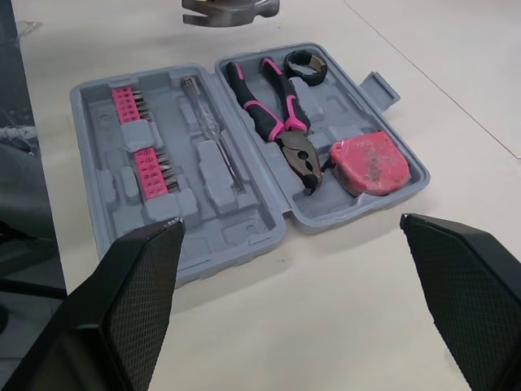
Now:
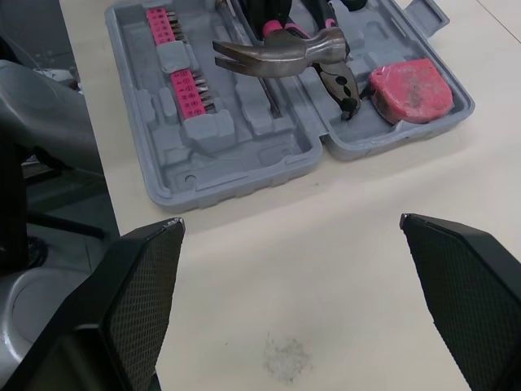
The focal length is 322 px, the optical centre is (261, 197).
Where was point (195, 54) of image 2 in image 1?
[160, 131]
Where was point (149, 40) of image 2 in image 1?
[114, 117]
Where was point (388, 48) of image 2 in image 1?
[347, 121]
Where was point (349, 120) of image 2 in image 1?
[312, 194]
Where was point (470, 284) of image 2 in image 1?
on the gripper
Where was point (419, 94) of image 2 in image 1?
[378, 167]
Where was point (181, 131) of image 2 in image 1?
[143, 211]
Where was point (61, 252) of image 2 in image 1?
[22, 319]
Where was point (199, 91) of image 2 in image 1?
[162, 170]
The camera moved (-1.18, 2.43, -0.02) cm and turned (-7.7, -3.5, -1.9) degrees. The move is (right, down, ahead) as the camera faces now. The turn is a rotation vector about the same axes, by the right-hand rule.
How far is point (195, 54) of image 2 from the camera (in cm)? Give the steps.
Same point in image 1: (160, 131)
Lens distortion: small
Without the rotation = (160, 131) rotated by (7.7, 3.5, 1.9) degrees = (181, 83)
Parallax in y = 83 - 54 = 29 px
Pixels from centre = 83 - 197 = -114 px
Depth = (focal length × move down - pixels from centre × move ahead) / parallax = (322 × 2.43 - (-114) × (-0.02)) / 29 = (782.46 - 2.28) / 29 = 780.18 / 29 = 26.9 cm
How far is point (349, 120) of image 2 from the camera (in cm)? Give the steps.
Same point in image 1: (312, 194)
Lens distortion: small
Without the rotation = (312, 194) rotated by (7.7, 3.5, 1.9) degrees = (334, 152)
Parallax in y = 152 - 120 = 32 px
Pixels from centre = 152 - 197 = -45 px
Depth = (focal length × move down - pixels from centre × move ahead) / parallax = (322 × 2.43 - (-45) × (-0.02)) / 32 = (782.46 - 0.9) / 32 = 781.56 / 32 = 24.4 cm
